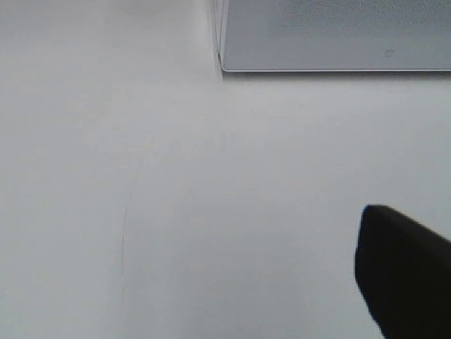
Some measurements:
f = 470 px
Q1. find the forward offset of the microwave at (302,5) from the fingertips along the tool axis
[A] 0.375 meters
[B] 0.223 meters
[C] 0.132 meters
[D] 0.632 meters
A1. A

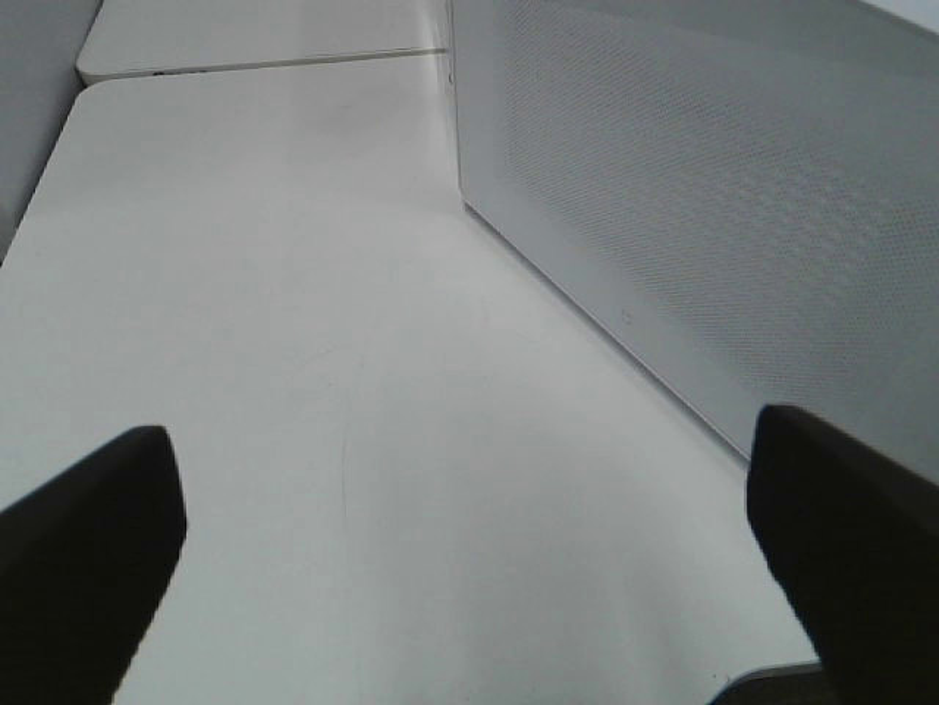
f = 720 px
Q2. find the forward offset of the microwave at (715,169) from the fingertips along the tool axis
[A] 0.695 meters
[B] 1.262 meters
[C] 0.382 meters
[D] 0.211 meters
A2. D

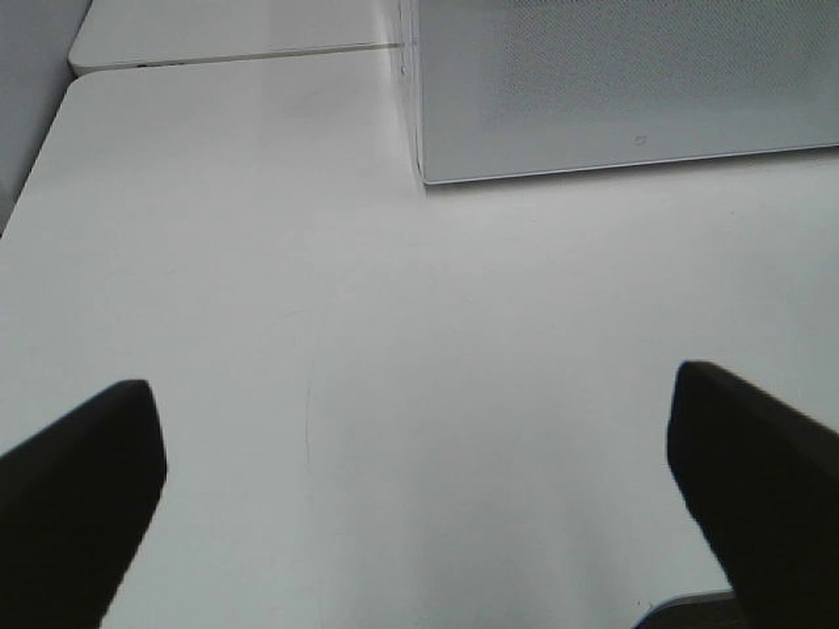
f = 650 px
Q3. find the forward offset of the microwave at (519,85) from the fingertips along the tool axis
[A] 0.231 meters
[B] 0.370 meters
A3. B

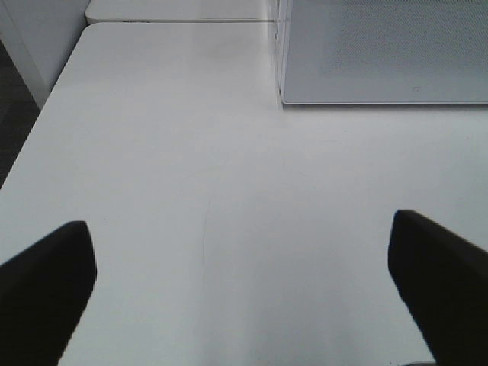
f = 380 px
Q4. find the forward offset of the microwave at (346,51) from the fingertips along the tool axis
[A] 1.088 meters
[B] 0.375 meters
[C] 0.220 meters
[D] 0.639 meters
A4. B

